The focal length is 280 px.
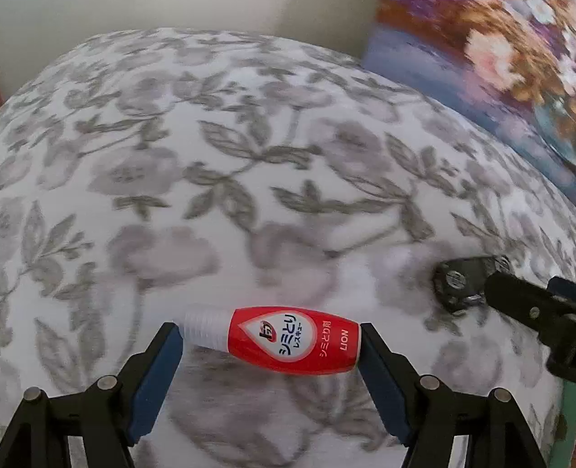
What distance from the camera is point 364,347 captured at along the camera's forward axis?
0.097 m

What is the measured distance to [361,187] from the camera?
19.2 cm

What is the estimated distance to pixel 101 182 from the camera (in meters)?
0.168

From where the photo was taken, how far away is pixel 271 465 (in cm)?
10.2

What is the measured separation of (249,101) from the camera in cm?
22.8

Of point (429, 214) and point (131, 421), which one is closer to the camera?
point (131, 421)

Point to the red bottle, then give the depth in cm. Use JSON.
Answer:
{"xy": [280, 344], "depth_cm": 9.8}

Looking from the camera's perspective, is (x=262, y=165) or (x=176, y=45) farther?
(x=176, y=45)

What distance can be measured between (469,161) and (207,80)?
27.7 centimetres

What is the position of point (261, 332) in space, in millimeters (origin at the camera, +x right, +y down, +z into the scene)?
(-10, 37, 100)

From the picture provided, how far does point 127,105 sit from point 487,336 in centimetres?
35.9

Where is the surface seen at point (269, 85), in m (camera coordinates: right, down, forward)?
(-0.015, -0.146, 0.245)

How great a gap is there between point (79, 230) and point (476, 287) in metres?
0.262

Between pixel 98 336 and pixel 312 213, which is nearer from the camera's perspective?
pixel 98 336

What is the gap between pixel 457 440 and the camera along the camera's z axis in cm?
11.3

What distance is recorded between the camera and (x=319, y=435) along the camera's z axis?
0.113m

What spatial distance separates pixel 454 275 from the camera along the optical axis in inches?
5.98

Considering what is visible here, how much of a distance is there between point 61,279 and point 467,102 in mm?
444
